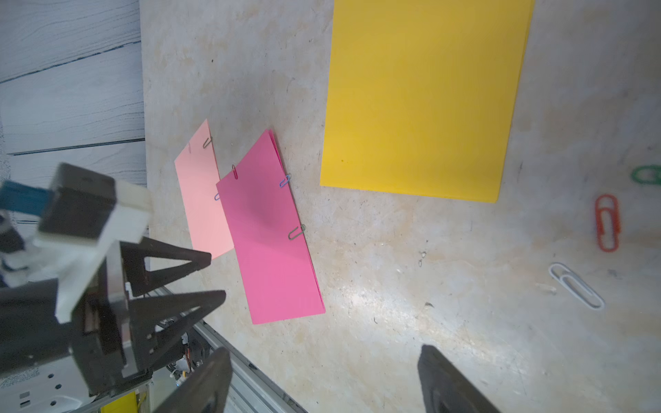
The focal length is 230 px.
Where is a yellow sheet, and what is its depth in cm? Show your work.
Location: (422, 96)
Endpoints: (328, 86), (514, 101)
Apparent span = √((514 - 328)² + (101 - 86)²) = 187 px
True span ≈ 14.5 cm
Depth = focal length × true span / apparent span = 230 × 14.5 / 187 = 17.8 cm
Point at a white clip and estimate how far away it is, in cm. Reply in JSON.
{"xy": [575, 285], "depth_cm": 12.8}
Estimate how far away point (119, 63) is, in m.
0.535
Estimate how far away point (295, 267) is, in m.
0.266
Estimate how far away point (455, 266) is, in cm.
16.4
